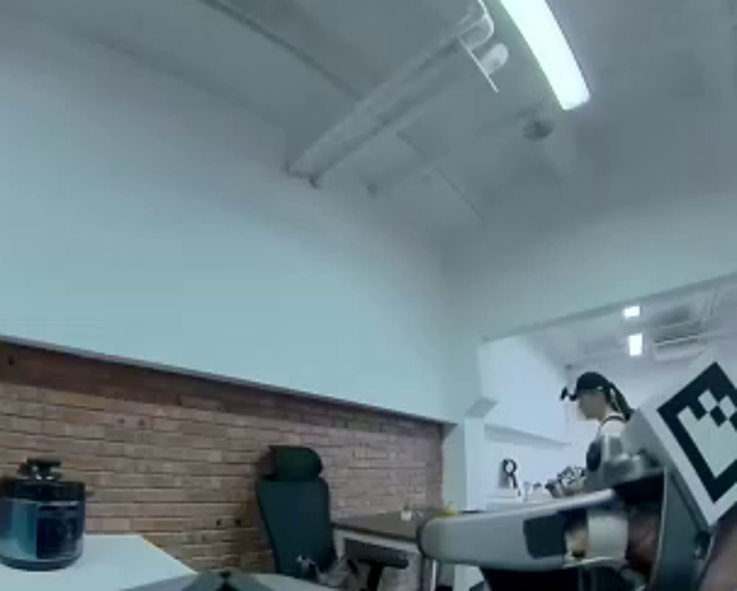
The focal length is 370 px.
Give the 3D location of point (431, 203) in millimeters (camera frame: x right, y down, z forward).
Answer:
(530, -758, 3271)

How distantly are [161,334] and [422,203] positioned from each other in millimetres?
2511

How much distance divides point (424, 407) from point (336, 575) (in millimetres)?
1468

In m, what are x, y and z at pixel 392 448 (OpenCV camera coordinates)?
(0.206, 1.001, 2.408)

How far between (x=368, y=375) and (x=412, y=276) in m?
1.100

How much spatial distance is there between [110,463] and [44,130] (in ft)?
4.644

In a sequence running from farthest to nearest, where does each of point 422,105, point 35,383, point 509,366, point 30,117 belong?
point 509,366
point 422,105
point 30,117
point 35,383

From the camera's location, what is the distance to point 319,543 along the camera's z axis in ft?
4.706

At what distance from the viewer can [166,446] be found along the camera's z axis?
1.200 m

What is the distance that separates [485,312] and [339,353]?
1602 mm

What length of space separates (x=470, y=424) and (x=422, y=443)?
51.8cm

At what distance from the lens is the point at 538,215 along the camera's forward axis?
124.04 inches

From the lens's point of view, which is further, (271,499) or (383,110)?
(383,110)

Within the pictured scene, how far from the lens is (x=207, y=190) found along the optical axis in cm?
168.6

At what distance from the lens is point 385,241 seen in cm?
287.4

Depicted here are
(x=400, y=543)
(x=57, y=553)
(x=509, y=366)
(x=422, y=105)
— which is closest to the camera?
(x=57, y=553)

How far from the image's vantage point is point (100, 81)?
1426mm

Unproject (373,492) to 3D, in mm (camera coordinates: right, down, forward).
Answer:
(94, 1187, 2120)

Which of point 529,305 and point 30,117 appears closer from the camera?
point 30,117

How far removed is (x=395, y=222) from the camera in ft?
10.231

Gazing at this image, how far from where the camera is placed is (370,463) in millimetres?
2180

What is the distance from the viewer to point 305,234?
7.031 feet
